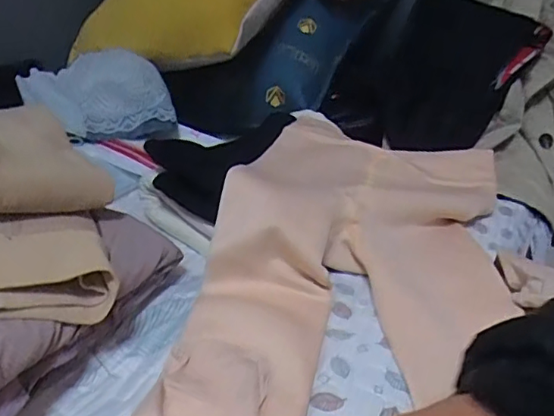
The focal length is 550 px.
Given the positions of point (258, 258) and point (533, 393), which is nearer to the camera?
point (533, 393)

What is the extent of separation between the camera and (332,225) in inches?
20.60

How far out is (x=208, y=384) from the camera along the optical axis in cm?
39.0

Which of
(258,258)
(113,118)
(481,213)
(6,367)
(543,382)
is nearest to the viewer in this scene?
(543,382)

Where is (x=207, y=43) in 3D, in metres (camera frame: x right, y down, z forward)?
(-0.133, -0.313, 1.042)

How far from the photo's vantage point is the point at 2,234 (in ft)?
1.284

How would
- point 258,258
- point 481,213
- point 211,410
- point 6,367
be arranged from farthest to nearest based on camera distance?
point 481,213, point 258,258, point 211,410, point 6,367

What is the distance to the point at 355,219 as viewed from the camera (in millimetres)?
534

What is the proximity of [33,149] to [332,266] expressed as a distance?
29.2cm

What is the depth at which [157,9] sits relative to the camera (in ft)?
3.390

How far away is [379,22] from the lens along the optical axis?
873mm

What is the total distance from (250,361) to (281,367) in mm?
23

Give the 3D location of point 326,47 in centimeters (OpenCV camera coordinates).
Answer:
(7.1, -23.3, 80.5)

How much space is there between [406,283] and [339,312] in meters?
0.070

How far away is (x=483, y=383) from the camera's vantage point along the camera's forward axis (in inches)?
10.97

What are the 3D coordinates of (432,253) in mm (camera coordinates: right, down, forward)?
(148, 44, 536)

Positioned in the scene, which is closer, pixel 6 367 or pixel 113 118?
pixel 6 367

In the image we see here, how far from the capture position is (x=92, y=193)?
17.63 inches

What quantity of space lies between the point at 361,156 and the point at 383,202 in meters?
0.101

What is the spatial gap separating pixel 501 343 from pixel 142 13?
0.961 meters

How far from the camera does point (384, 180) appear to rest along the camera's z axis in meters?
0.633

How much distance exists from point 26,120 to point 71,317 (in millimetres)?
219
